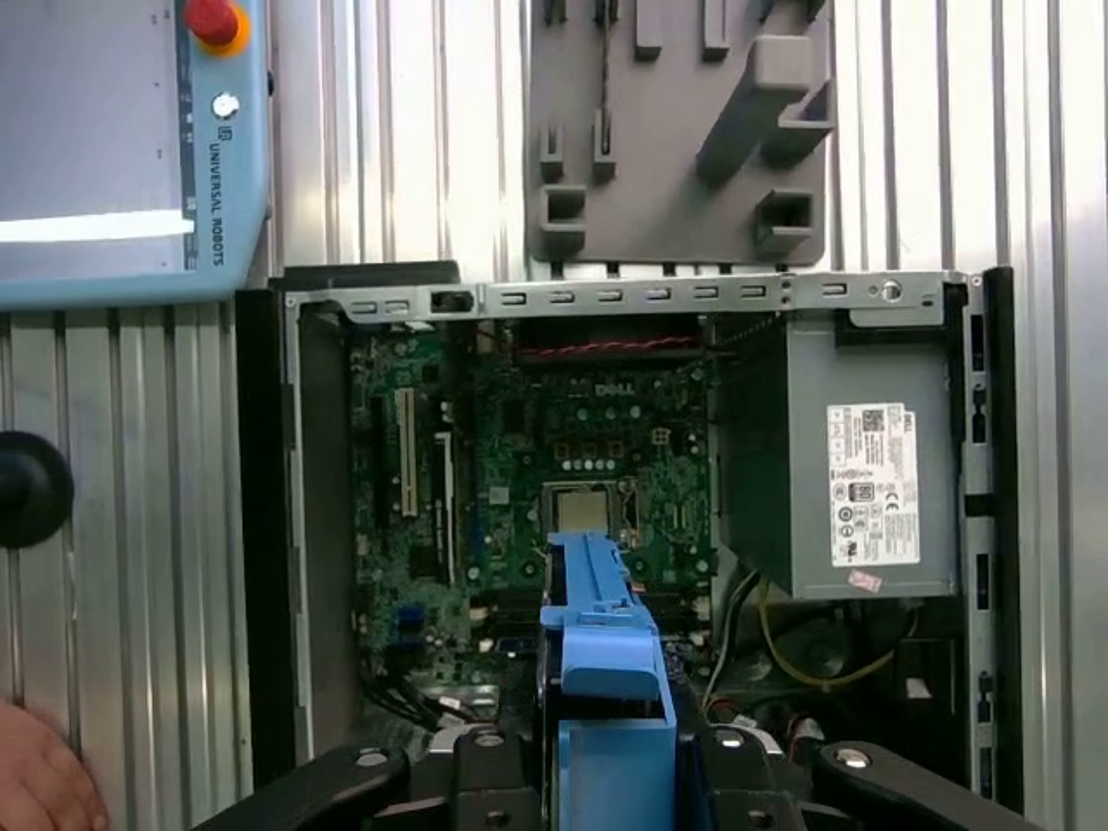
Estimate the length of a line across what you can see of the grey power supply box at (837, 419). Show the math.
Physical size ≈ 13.2 cm
Edge pixels: (835, 322), (842, 597)
Size in pixels = √((842 - 835)² + (597 - 322)²) = 275 px
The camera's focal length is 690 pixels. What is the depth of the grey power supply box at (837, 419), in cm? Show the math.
Distance = focal length · physical size / size in pixels = 690 · 13.2 / 275 = 33.1 cm
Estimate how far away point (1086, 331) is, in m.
0.482
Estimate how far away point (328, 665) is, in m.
0.362
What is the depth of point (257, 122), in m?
0.439
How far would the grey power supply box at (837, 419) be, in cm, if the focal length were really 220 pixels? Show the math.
Distance = focal length · physical size / size in pixels = 220 · 13.2 / 275 = 10.6 cm
